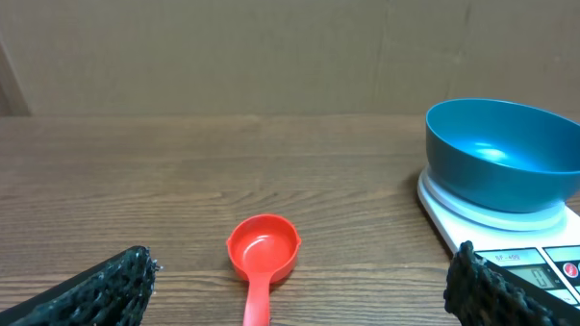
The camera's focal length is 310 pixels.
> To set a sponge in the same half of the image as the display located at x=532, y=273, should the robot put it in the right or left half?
right
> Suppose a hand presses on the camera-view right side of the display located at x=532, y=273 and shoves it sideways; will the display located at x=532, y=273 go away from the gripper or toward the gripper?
toward the gripper
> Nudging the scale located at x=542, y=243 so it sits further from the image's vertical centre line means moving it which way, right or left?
right
